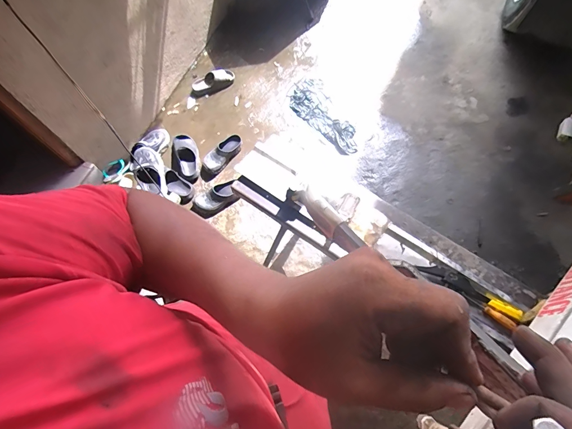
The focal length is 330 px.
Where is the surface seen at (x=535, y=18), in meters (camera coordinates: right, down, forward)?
(1.318, -1.035, 1.739)

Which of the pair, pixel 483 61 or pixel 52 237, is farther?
pixel 483 61

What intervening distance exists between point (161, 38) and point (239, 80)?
1.529 feet

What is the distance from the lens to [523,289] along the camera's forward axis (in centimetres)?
102.9

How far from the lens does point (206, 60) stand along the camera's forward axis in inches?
82.30

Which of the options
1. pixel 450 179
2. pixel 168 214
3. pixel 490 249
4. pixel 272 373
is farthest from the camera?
pixel 450 179

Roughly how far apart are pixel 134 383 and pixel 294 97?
1969 mm

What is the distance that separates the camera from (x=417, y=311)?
0.557 ft

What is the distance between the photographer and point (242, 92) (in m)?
1.959

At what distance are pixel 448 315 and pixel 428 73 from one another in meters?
2.272

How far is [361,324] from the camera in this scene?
0.174 meters

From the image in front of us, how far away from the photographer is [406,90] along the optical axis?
201.6 centimetres

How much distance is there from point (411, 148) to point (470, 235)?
22.07 inches

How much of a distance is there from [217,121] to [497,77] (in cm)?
172.3

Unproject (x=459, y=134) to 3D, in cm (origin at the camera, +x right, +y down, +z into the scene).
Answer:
(97.4, -44.7, 184.8)

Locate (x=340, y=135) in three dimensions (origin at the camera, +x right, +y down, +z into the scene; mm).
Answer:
(306, -442, 1840)

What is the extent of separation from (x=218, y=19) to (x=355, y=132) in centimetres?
124.2

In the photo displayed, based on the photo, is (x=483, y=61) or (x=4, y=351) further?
(x=483, y=61)

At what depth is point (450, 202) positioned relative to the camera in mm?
1692

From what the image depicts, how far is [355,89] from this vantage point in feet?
6.876

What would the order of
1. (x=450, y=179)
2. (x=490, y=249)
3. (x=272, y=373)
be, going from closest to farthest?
(x=272, y=373) < (x=490, y=249) < (x=450, y=179)

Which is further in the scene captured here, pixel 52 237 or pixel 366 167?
pixel 366 167

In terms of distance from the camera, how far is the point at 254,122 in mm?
1870
